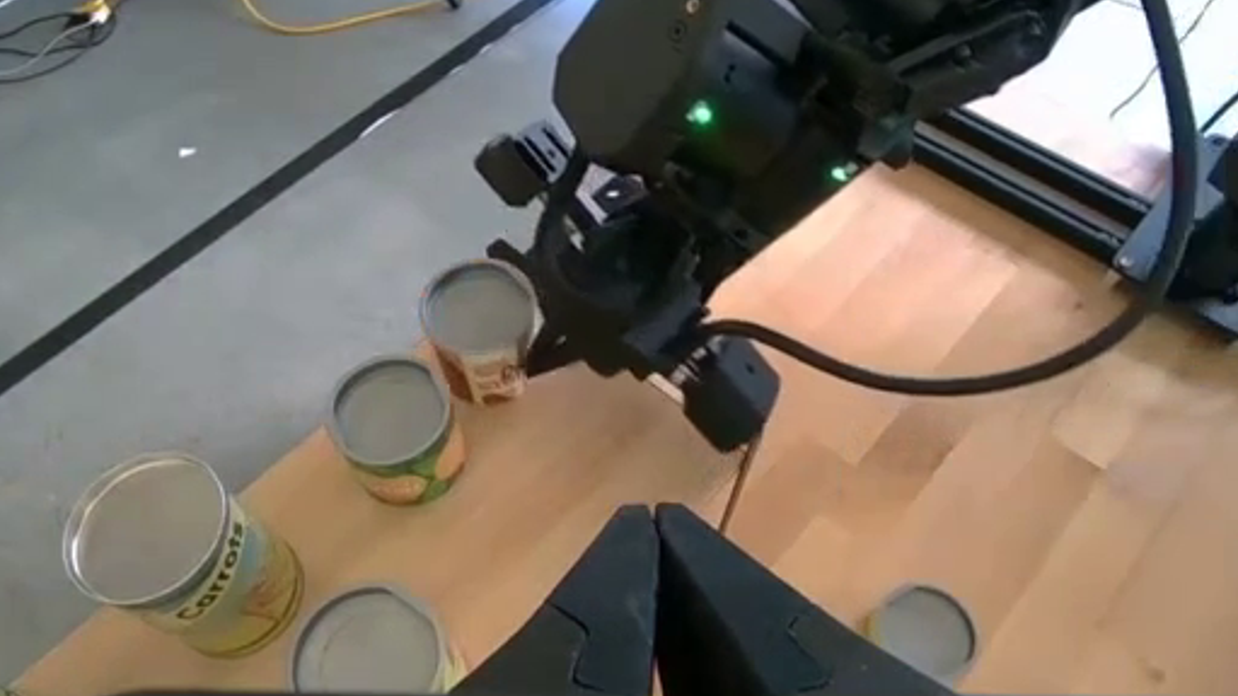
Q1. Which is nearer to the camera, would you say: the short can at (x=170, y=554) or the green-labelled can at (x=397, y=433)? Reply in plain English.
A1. Out of the short can at (x=170, y=554) and the green-labelled can at (x=397, y=433), closest to the camera is the short can.

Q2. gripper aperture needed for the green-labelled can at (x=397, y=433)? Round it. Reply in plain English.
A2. In reality, the green-labelled can at (x=397, y=433) is 6 centimetres wide.

